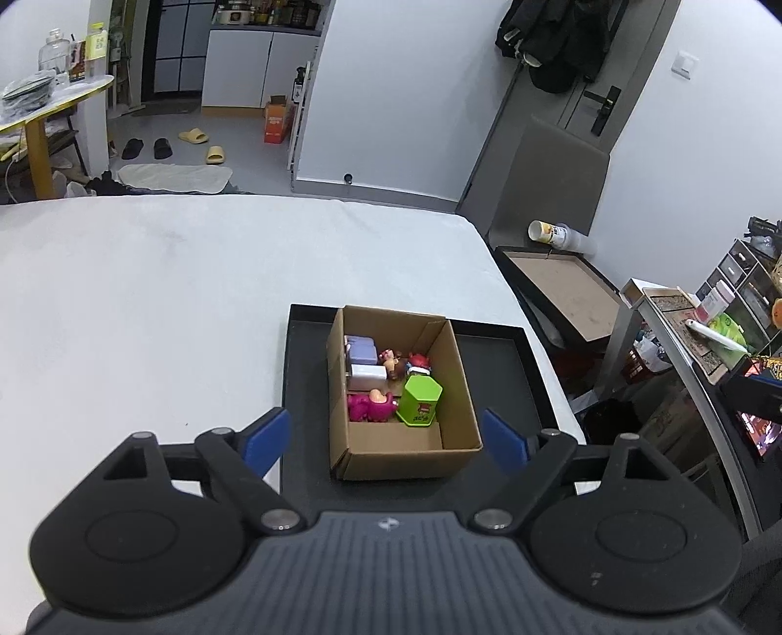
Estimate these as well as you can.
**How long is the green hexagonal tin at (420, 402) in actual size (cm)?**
7.3 cm

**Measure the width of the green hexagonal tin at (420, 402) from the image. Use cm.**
4.8 cm

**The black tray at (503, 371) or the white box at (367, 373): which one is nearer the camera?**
the white box

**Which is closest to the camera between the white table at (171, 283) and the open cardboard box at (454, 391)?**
the open cardboard box

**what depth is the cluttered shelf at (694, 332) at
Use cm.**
47.5 cm

